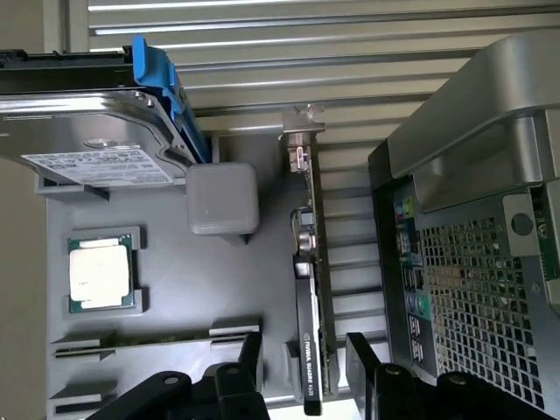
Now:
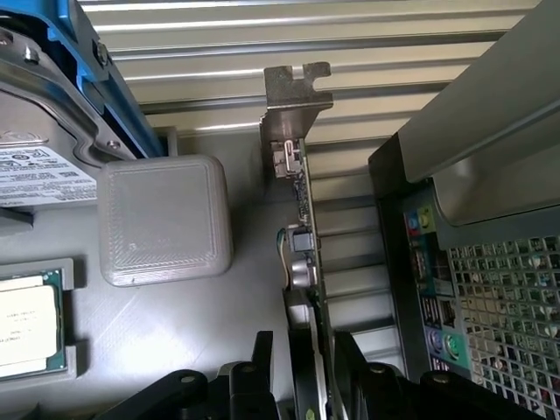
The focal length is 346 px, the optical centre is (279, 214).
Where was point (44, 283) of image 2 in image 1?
[119, 243]
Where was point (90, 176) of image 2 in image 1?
[160, 167]
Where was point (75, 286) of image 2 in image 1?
[141, 247]
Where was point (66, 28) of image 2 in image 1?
[171, 88]
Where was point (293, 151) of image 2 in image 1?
[303, 155]
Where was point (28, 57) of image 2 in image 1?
[149, 104]
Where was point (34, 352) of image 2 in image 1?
[113, 292]
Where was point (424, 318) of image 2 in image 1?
[405, 284]
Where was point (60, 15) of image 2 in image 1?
[170, 83]
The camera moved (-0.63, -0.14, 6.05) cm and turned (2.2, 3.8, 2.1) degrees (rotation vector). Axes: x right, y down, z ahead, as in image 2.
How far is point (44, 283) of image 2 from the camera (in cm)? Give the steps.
Same point in image 1: (119, 243)
Lens distortion: small
With the camera's turn undone = (119, 243) rotated by (-2.2, -3.8, -2.1) degrees = (91, 264)
Parallax in x = 91 − 44 = 47 px
Pixels from centre = 91 − 279 = -188 px
Depth = (focal length × move right − pixels from centre × move ahead) / parallax = (346 × (-0.63) − (-188) × 6.05) / 47 = (-217.98 − (-1137.4)) / 47 = 919.42 / 47 = 19.6 cm
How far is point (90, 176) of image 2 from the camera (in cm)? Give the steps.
Same point in image 1: (160, 167)
Lens distortion: small
With the camera's turn undone = (160, 167) rotated by (-2.2, -3.8, -2.1) degrees = (133, 184)
Parallax in x = 133 − 90 = 43 px
Pixels from centre = 133 − 279 = -146 px
Depth = (focal length × move right − pixels from centre × move ahead) / parallax = (346 × (-0.63) − (-146) × 6.05) / 43 = (-217.98 − (-883.3)) / 43 = 665.32 / 43 = 15.5 cm
